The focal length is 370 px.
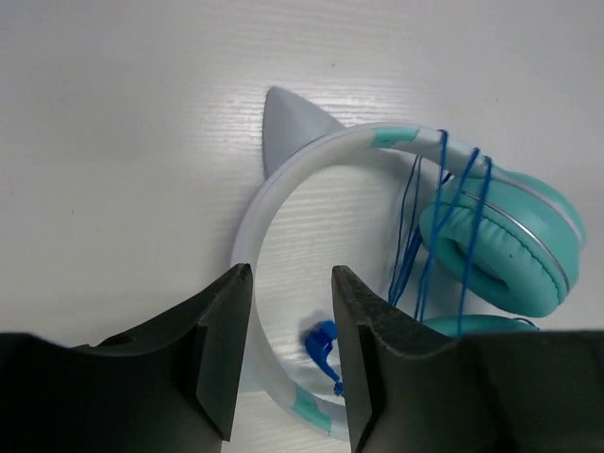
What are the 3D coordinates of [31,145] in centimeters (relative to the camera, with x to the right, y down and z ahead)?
(-13.2, -4.1, 17.6)

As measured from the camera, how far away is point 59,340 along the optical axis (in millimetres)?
182

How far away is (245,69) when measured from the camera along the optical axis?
0.666 feet

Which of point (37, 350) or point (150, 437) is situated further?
point (150, 437)

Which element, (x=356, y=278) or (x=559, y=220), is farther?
(x=559, y=220)

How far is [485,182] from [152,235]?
0.174 m

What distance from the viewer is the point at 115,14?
184 millimetres

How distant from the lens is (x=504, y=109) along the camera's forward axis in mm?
252

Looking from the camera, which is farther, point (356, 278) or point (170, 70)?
point (170, 70)

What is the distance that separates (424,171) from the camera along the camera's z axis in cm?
23.6

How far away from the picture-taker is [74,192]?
0.597ft

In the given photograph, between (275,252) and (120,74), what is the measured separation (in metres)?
0.122

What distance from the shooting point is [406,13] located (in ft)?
0.751

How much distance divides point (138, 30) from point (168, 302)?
5.57 inches

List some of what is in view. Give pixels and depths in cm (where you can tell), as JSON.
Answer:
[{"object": "headband", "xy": [283, 175], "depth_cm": 19.6}, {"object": "thin blue cable", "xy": [435, 220]}, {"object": "teal headphones", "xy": [499, 251], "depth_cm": 18.2}]

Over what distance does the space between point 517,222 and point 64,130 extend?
226mm

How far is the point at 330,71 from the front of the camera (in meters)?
0.216

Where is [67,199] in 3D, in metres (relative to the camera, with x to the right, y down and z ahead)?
(-0.117, -0.016, 0.181)
